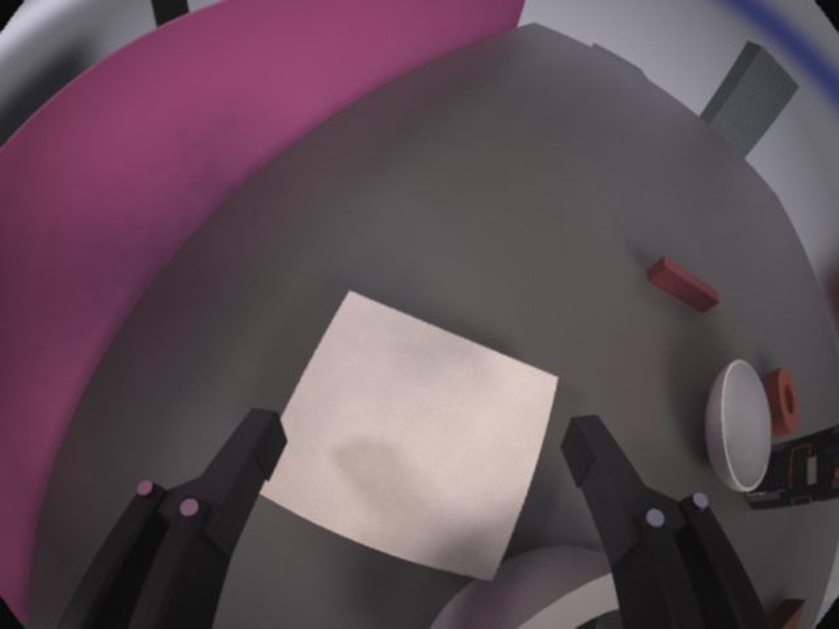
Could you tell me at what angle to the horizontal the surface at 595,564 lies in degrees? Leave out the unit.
90

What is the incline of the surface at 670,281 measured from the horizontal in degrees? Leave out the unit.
89

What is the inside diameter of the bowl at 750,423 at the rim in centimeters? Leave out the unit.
8.6

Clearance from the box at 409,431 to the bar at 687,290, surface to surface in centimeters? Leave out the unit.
13.2

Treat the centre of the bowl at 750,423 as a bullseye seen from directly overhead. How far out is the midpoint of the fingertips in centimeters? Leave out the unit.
22.2

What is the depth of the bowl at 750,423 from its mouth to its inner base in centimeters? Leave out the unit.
2.7

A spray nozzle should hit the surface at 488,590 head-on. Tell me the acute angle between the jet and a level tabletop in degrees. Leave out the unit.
0

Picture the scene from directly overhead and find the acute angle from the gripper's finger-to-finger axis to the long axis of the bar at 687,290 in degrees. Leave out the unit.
17

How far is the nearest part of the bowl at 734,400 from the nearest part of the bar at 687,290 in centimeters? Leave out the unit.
5.2

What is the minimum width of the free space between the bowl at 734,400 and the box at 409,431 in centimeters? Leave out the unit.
12.0

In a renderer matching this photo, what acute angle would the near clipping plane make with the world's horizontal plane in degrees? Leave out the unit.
26

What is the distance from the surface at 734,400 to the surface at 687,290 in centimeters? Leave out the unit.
9.6

